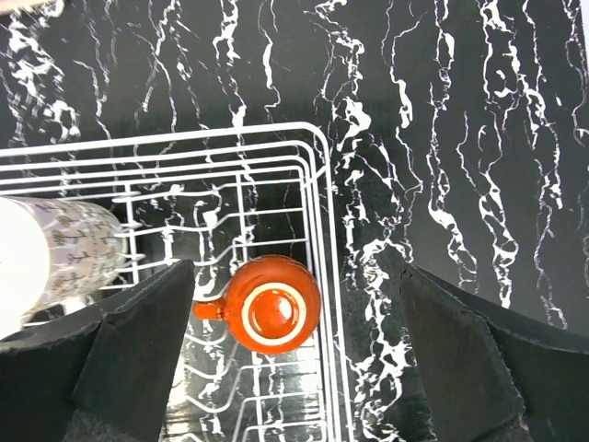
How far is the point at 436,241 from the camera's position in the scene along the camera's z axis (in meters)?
0.381

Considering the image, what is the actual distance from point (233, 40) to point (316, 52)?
0.090 meters

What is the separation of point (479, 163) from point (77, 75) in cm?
44.0

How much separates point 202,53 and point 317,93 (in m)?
0.130

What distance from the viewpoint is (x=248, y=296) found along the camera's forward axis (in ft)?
0.917

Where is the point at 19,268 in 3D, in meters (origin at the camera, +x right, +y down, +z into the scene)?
(-0.182, 0.028, 0.233)

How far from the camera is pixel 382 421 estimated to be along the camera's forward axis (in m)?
0.375

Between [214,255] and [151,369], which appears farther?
[214,255]

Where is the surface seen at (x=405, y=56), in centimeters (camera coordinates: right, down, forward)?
(11.6, -18.2, 38.6)

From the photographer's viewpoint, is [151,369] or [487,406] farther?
[151,369]

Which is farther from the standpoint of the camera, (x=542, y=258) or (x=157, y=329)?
(x=542, y=258)

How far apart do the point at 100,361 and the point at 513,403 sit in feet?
0.288

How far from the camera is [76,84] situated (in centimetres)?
38.0

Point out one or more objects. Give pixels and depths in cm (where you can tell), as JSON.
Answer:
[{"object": "reddish-brown cup", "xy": [273, 316], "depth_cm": 28.2}, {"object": "rack", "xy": [317, 152]}]

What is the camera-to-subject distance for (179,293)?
132 mm

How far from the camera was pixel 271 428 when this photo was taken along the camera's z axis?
14.69 inches

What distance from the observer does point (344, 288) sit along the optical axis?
0.378m

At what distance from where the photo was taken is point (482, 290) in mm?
380
